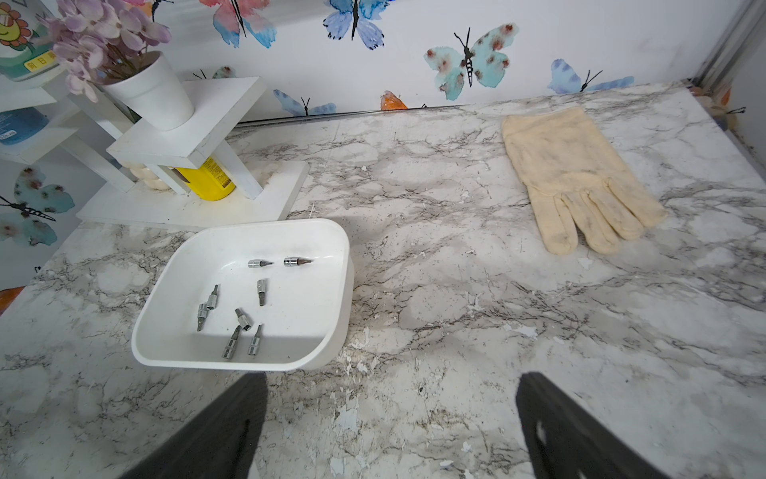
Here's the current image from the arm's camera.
Where should a robot be, left or right of the white pot near 150,92, to push it away from the side edge of the picture it's nearest? left
Which side of the frame should the arm head for if it wants to touch the cream glove: left or right? right
Which word, left or right, makes 'the cream glove is not to the ___ of the gripper' true from the camera's view? left
